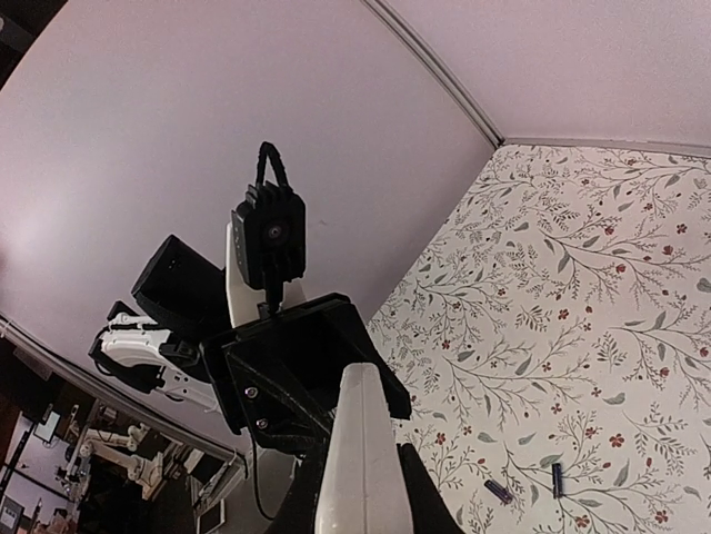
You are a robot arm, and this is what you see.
Query: What depth does the camera see pixel <126, 371> at (meters)? Return JSON.
Result: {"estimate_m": 0.459}
Query: How far back from the lens is pixel <597, 260> (meters)? Return JSON.
Result: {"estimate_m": 0.473}
Query: From the camera, how far is pixel <558, 170> (meters)? Return JSON.
Result: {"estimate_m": 0.634}
